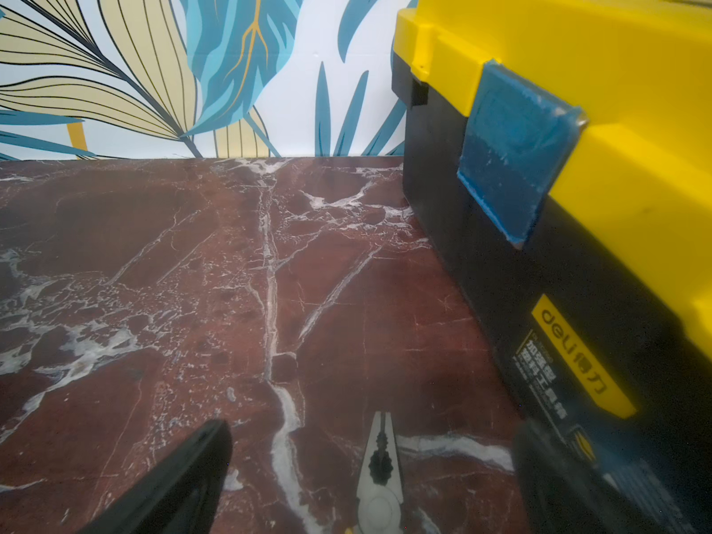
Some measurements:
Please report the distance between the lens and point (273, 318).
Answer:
0.238m
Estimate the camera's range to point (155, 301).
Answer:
0.253m
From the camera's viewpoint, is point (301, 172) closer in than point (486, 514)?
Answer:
nope
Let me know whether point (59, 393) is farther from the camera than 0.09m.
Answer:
yep
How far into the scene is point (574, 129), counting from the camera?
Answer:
0.098m
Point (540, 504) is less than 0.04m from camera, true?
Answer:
nope
